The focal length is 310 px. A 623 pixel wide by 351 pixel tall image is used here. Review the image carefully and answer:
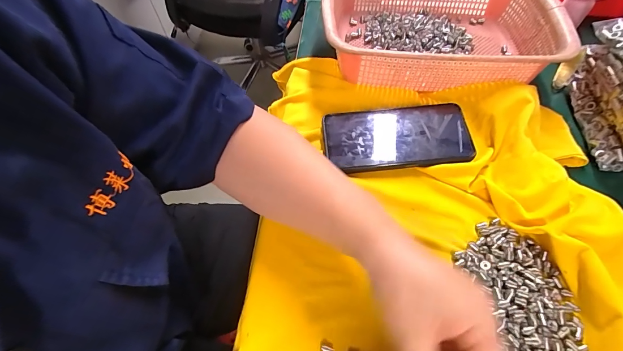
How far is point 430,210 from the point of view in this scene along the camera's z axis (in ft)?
1.05

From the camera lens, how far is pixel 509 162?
32.4cm

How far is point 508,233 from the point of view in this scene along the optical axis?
0.30 metres

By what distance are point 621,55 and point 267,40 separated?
3.201ft

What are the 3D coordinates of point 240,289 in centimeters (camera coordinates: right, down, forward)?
(-9.6, 15.5, 43.0)

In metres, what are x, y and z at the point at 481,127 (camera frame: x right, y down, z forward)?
(0.198, -0.056, 0.359)

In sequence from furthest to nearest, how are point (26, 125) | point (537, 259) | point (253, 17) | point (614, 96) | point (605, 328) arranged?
point (253, 17)
point (614, 96)
point (537, 259)
point (605, 328)
point (26, 125)

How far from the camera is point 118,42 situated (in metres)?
0.20

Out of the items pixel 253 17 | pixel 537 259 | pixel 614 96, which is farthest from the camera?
pixel 253 17

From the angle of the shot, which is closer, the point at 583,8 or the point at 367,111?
the point at 367,111

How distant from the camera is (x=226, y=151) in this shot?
0.27m

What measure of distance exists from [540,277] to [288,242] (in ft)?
0.75

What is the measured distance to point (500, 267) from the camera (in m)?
0.28

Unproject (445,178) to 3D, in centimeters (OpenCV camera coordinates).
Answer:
(14.4, 0.3, 33.2)

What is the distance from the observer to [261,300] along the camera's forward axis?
272 mm

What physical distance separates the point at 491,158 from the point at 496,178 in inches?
1.14

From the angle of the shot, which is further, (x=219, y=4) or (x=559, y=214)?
(x=219, y=4)

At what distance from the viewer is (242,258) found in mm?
448

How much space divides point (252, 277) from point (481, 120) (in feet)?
0.99

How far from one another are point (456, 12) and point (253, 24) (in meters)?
0.70

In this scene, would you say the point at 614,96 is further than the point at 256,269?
Yes

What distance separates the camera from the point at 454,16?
1.615 feet

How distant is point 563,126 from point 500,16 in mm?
217
